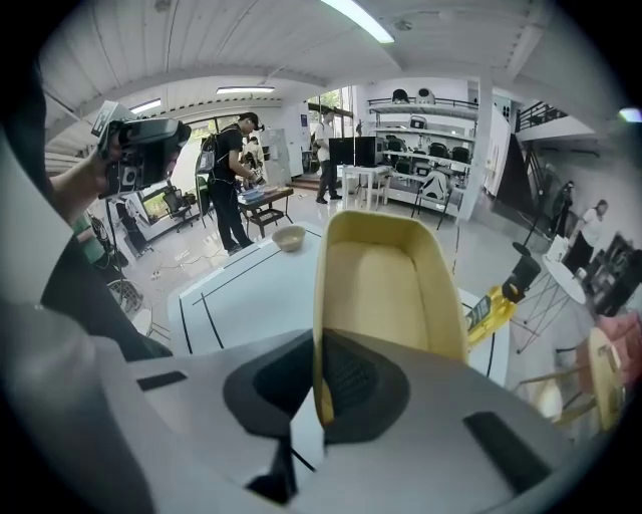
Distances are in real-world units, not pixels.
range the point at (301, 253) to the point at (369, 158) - 2.34 metres.
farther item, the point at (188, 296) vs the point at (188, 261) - The point at (188, 261).
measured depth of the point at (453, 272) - 1.35 metres.
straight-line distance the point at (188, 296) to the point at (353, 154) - 2.73 metres.
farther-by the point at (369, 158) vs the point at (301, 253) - 1.59 metres.
